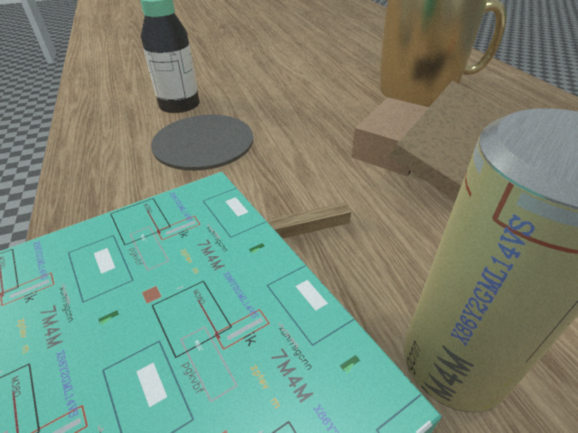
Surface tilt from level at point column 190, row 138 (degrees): 0 degrees
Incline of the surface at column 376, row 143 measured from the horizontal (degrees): 90 degrees
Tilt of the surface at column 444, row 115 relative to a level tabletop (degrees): 18 degrees
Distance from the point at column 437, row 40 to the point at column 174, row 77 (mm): 264mm
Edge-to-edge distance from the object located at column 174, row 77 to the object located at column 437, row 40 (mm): 207mm
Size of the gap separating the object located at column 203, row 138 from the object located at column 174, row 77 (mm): 22mm
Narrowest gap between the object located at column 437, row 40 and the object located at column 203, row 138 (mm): 167mm
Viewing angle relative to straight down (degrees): 48 degrees
